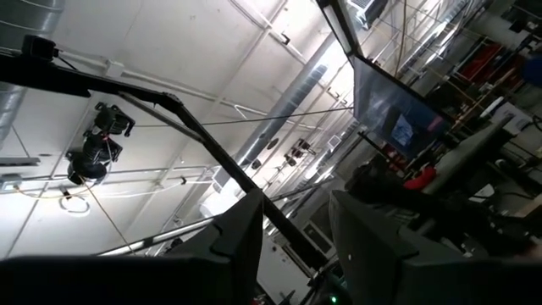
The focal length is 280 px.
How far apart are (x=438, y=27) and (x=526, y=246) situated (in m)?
5.525

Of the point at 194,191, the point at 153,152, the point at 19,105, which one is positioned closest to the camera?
the point at 19,105

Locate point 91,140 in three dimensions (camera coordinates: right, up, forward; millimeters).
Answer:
(-1662, 128, 2535)

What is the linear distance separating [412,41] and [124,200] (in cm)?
539.1

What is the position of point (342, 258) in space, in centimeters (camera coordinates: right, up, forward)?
(2.3, -3.5, 9.1)

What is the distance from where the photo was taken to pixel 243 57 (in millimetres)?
3263

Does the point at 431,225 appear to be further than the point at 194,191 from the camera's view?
No

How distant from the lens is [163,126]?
10.262 ft

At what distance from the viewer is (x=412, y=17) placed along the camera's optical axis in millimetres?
4785

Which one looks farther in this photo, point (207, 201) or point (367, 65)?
point (207, 201)

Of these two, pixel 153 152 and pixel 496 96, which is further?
pixel 496 96

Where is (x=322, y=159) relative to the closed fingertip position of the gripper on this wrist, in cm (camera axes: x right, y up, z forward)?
(97.7, -9.3, 528.0)

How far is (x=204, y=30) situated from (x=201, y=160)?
1.990 meters

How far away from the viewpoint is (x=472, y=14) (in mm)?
4908

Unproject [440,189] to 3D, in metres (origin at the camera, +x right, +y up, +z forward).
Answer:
(0.647, -0.135, 1.049)

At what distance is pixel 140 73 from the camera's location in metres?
2.485

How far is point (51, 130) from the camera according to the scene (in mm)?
2310

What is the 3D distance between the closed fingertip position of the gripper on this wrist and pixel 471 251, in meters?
0.835

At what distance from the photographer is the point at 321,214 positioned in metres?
4.990

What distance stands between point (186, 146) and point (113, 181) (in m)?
0.956

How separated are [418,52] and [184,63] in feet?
14.253

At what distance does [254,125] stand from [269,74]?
85.9cm

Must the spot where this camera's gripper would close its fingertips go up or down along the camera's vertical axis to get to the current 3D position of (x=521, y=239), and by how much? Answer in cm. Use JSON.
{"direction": "down", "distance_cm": 16.5}

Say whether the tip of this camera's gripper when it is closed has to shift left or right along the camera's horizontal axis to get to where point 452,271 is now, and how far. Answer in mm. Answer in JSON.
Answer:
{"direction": "right", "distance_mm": 19}

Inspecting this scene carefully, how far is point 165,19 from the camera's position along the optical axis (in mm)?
2308

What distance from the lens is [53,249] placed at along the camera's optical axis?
3.140 m

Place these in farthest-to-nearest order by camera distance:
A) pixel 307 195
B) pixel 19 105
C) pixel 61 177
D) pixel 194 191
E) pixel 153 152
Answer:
1. pixel 307 195
2. pixel 194 191
3. pixel 153 152
4. pixel 61 177
5. pixel 19 105
